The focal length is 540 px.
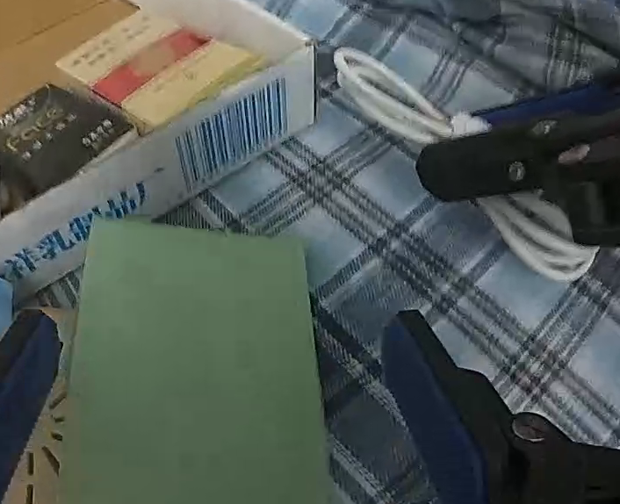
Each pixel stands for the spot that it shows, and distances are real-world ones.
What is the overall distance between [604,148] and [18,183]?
188 mm

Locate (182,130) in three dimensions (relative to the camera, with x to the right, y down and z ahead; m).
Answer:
(-0.042, -0.040, 0.171)

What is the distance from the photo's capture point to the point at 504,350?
162mm

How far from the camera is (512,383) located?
0.510 feet

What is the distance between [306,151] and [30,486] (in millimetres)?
158

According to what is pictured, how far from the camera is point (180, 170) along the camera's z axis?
18.4cm

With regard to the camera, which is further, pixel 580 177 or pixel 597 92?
pixel 597 92

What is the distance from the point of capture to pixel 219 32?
0.232 metres

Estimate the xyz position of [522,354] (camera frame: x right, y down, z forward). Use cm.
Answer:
(6.8, 3.4, 16.1)

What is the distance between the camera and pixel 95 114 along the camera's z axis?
0.646 ft

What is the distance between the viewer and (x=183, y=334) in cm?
14.3

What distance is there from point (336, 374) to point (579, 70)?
0.167 metres

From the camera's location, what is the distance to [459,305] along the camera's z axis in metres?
0.172

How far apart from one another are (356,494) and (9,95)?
246 millimetres

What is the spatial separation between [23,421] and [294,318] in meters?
0.085

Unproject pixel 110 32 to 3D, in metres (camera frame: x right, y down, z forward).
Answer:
(-0.094, -0.104, 0.231)

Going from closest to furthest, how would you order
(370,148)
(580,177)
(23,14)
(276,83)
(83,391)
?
(580,177), (83,391), (276,83), (370,148), (23,14)

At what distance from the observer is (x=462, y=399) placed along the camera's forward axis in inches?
3.42

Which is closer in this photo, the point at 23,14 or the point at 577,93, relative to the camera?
the point at 577,93

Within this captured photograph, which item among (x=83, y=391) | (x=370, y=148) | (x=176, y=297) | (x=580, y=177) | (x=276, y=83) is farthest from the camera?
(x=370, y=148)

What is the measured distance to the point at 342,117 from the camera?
0.740ft

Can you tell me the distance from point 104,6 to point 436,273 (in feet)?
0.827

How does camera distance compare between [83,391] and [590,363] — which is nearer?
[83,391]
